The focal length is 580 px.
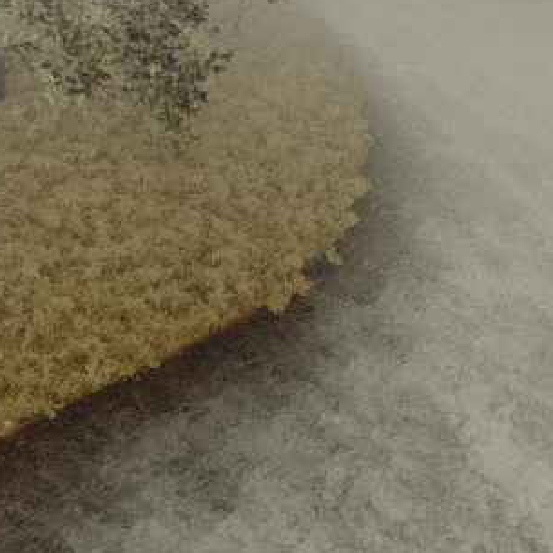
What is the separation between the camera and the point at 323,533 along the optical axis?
927cm

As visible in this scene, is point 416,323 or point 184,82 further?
point 416,323

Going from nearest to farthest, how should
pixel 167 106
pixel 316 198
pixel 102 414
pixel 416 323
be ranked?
pixel 102 414 < pixel 167 106 < pixel 416 323 < pixel 316 198

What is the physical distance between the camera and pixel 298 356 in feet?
38.4

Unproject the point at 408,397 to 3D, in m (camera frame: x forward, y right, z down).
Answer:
(11.57, 2.69, 2.42)

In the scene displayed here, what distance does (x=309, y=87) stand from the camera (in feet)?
67.2

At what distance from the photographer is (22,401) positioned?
928 cm

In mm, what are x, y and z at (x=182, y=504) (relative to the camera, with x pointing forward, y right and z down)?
(9161, -1395, 3457)

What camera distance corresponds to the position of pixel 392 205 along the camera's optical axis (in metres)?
16.6

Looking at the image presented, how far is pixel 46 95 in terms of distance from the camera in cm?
1189

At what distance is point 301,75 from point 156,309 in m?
13.2

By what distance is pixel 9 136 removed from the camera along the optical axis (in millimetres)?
14012

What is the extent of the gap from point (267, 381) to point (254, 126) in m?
9.19

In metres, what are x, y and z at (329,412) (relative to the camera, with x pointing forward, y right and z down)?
(10.91, 1.02, 2.52)

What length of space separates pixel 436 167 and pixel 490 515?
39.4ft

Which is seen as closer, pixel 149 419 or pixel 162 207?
pixel 149 419

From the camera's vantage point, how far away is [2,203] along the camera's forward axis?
503 inches

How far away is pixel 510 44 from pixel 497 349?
2693 centimetres

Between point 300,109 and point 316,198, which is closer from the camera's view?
point 316,198

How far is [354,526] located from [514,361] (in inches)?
231

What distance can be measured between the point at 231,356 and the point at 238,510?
2961 millimetres

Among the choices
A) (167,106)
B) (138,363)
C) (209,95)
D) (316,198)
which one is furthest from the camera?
(209,95)
